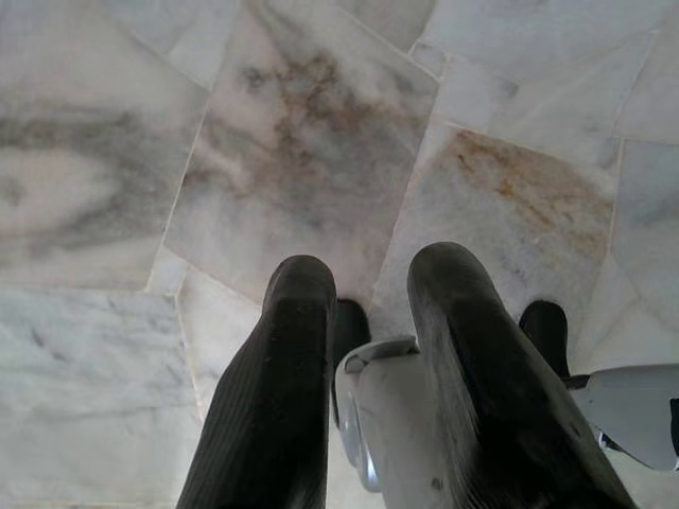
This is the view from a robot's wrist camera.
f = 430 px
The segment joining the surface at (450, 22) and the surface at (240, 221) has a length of 42.4 cm.
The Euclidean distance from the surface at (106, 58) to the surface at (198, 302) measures 37.4 cm.
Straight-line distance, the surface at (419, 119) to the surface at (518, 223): 21.3 cm.
